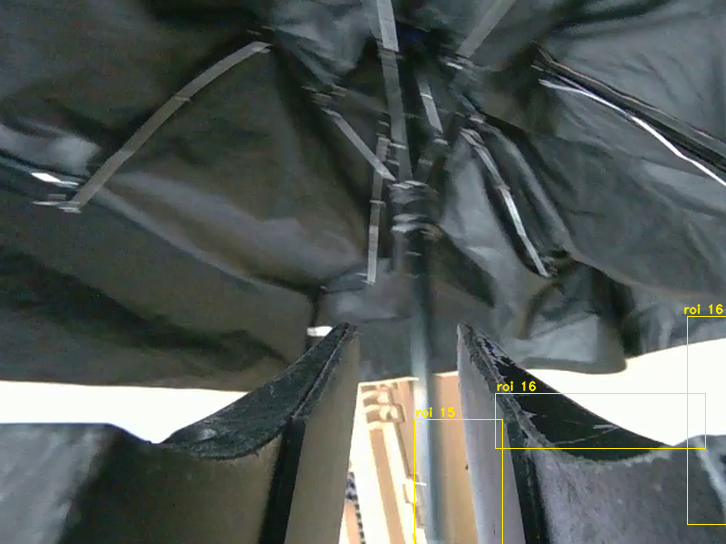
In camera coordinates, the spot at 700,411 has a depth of 42.3 centimeters.
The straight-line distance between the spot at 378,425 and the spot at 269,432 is 54.9 centimeters.
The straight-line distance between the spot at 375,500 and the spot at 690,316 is 36.3 centimeters.
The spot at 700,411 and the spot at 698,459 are 48.4 centimeters apart.
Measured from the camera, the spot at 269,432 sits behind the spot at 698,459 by 4.1 centimeters.
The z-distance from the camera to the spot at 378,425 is 59.9 centimeters.
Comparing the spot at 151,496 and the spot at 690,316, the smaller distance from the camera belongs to the spot at 151,496.
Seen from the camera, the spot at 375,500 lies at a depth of 56.8 centimeters.
